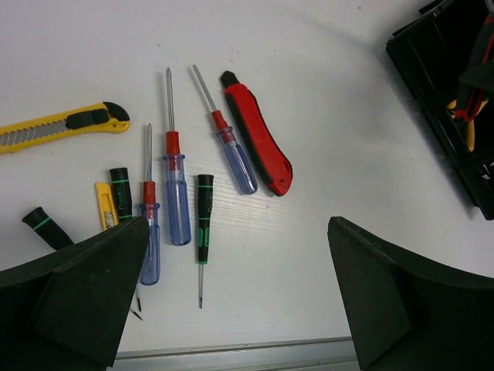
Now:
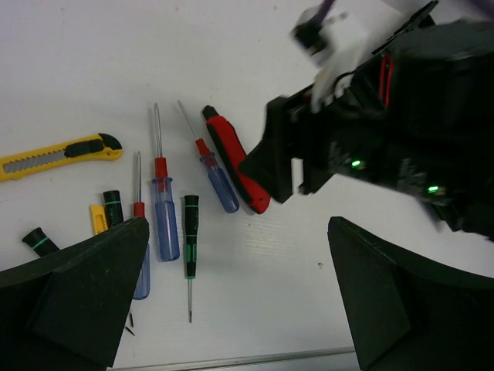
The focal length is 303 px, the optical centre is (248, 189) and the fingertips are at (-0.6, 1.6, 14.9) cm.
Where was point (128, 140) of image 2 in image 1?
[137, 110]
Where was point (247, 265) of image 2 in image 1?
[263, 251]
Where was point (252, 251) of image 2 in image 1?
[268, 236]
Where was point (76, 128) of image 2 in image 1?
[77, 95]
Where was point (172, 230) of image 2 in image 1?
[183, 213]
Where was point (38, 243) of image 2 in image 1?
[40, 223]
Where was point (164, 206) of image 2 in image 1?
[175, 186]
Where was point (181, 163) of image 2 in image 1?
[195, 137]
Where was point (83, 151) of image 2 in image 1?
[86, 122]
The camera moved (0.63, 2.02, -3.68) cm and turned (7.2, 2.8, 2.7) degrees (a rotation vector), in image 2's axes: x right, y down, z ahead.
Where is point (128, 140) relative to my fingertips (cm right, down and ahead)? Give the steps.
Same point in image 1: (137, 110)
Lens distortion: small
Corrected for the turn = (137, 110) rotated by (-7.2, -2.8, -2.7) degrees = (120, 154)
Disparity in y = 154 − 140 = 14 px
Pixels from centre = 154 − 189 = -35 px
Depth = (focal length × move down − pixels from centre × move ahead) / disparity = (303 × 2.02 − (-35) × (-3.68)) / 14 = (612.06 − 128.8) / 14 = 483.26 / 14 = 34.5 cm
Right of the camera ≈ -13.8 cm
Down from the camera ≈ -5.7 cm
Offset = (right, down, depth) − fingertips = (-13.8, -5.7, 34.5) − (-0.6, 1.6, 14.9) = (-13.2, -7.3, 19.6) cm
Is that point where the fingertips would close? no
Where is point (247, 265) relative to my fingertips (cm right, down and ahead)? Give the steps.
Same point in image 1: (263, 251)
Lens distortion: small
Corrected for the turn = (263, 251) rotated by (-7.2, -2.8, -2.7) degrees = (252, 291)
Disparity in y = 291 − 265 = 26 px
Pixels from centre = 291 − 189 = 102 px
Depth = (focal length × move down − pixels from centre × move ahead) / disparity = (303 × 2.02 − 102 × (-3.68)) / 26 = (612.06 − (-375.36)) / 26 = 987.42 / 26 = 38.0 cm
Right of the camera = (x − centre x) × depth / focal length = (247 − 248) × 38.0 / 303 = -0.1 cm
Down from the camera = (y − centre y) × depth / focal length = (265 − 189) × 38.0 / 303 = 9.5 cm
Offset = (right, down, depth) − fingertips = (-0.1, 9.5, 38.0) − (-0.6, 1.6, 14.9) = (0.5, 7.9, 23.1) cm
Is that point where the fingertips would close? no
